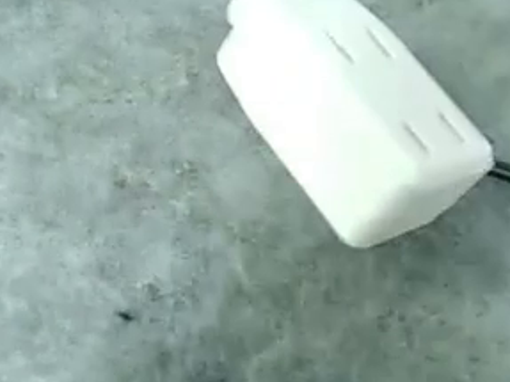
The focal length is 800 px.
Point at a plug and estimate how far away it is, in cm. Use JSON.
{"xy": [374, 139], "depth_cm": 14.0}
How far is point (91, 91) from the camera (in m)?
0.178
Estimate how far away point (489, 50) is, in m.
0.168
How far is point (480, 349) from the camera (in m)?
0.155
